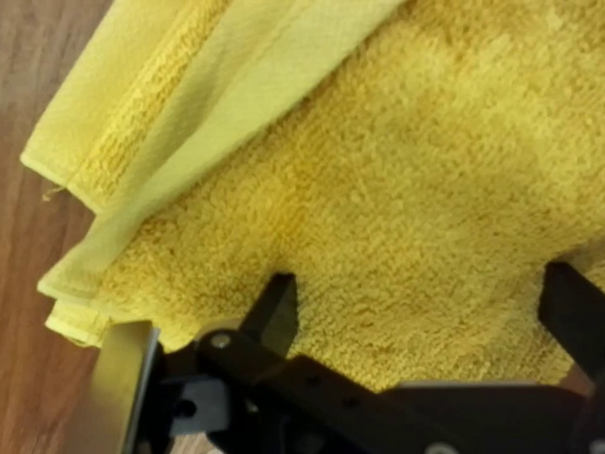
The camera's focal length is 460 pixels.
From the spot at 104,278, how far is the spot at 430,102? Report lengths in centimetres. Return JSON. -> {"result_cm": 12}
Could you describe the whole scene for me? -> A fluffy yellow towel with smooth woven bands near its edges is loosely folded on a brown wood-grain surface and fills most of the view. Along the bottom are the dark parts of a gripper, with fingers at the lower middle and the right edge. A shiny metallic piece also shows at the lower left.
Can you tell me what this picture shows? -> It shows a folded yellow towel lying on a brown wood-look surface, with a black gripper in front of it.
What depth would a depth sensor at the camera report for the towel @ 435,157? Report lengths in centimetres. Return JSON. -> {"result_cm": 14}
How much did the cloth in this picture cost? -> I can't tell its price from the photo.
